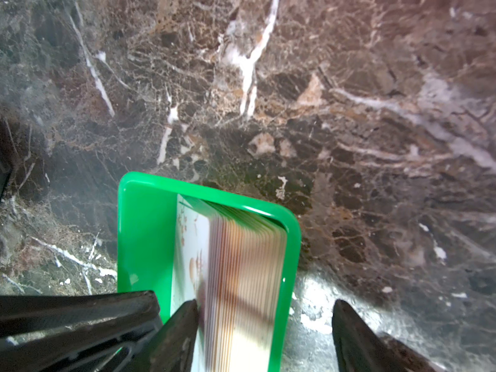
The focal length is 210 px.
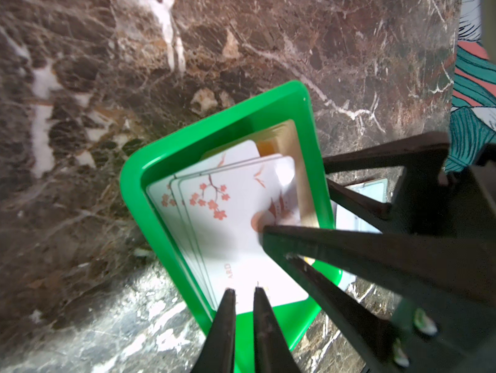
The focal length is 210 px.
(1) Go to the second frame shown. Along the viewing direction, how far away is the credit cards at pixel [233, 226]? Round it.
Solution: 0.10 m
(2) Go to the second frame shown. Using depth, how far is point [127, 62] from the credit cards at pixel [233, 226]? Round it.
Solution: 0.09 m
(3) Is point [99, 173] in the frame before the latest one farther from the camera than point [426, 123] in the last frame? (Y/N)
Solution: N
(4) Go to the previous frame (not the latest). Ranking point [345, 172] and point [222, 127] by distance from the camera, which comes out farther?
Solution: point [222, 127]
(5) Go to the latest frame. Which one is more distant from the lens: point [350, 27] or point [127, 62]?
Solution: point [350, 27]
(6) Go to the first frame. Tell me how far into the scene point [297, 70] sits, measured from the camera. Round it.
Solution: 0.11 m
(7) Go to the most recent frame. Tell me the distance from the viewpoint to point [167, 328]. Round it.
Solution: 0.12 m
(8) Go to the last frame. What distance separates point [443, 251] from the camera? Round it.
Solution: 0.06 m
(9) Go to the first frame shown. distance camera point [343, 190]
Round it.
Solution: 0.11 m
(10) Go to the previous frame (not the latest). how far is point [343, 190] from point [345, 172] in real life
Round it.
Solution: 0.01 m
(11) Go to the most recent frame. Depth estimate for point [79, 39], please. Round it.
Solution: 0.08 m
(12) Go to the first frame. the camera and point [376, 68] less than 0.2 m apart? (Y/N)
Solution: Y
